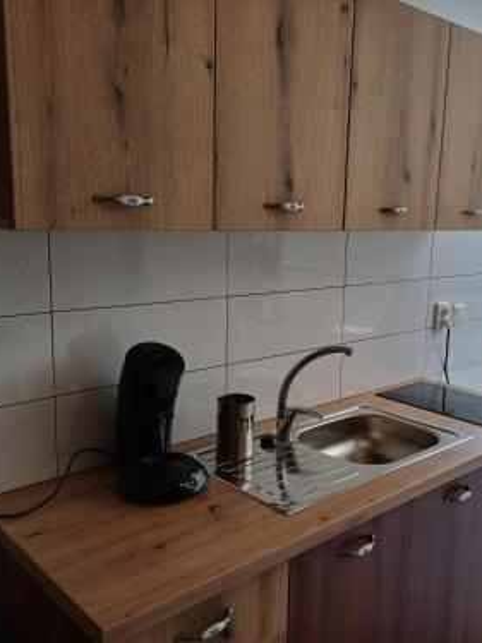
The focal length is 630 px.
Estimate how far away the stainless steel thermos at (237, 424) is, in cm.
152.0
